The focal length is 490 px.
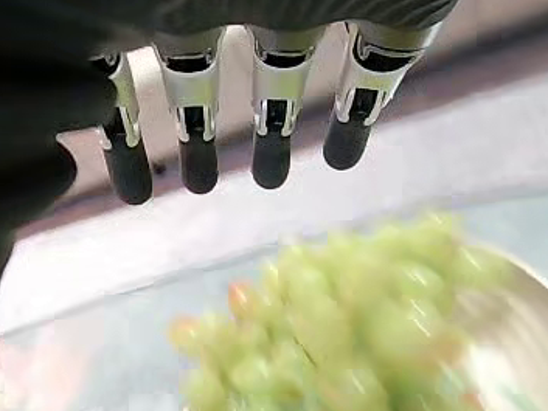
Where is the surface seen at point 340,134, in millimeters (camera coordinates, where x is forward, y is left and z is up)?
(178, -22, 23)

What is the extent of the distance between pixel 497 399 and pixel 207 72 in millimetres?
181

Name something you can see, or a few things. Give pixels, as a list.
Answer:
- grapes [362, 380]

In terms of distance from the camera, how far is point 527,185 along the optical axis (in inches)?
14.01

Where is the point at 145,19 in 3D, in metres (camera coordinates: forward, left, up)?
(0.071, 0.018, 0.025)

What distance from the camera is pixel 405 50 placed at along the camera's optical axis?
4.97 inches

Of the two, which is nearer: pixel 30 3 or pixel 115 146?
pixel 30 3

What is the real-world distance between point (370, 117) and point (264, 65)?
41 mm

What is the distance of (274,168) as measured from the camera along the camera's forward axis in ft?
0.606

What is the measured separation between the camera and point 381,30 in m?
0.107

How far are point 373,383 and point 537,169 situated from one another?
0.299 metres

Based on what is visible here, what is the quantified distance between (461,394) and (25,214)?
10.8cm

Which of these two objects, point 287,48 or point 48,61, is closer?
point 48,61

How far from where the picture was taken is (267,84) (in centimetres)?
16.4

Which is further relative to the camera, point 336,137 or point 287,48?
point 336,137

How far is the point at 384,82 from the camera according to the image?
0.158 metres

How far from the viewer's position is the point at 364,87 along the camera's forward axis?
6.35 inches

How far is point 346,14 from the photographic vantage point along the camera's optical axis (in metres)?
0.095
